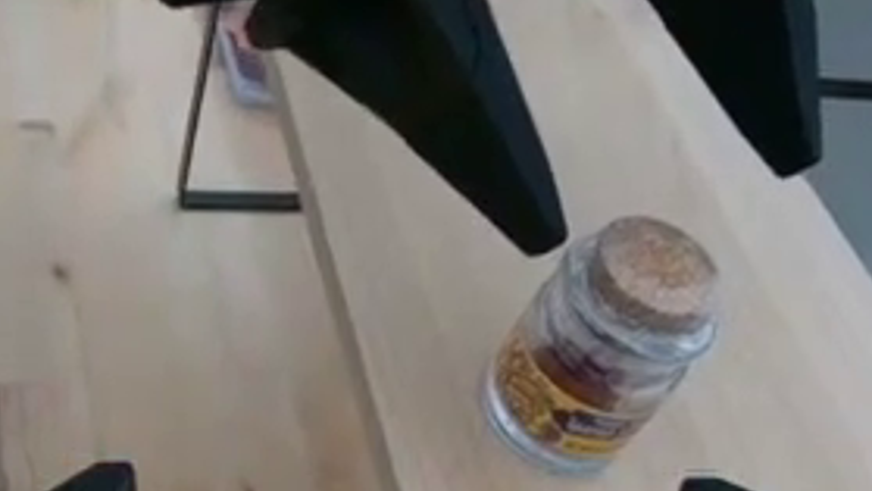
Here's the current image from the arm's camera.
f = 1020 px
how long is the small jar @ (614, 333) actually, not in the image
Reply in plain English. Around 0.066 m long.
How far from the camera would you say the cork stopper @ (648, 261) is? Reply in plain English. Somewhere near 0.230 m.
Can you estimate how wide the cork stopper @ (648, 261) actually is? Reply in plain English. Something like 0.029 m.
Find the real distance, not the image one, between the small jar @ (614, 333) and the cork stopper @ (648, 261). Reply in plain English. roughly 0.018 m
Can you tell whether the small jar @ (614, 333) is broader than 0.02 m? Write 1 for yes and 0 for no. 1
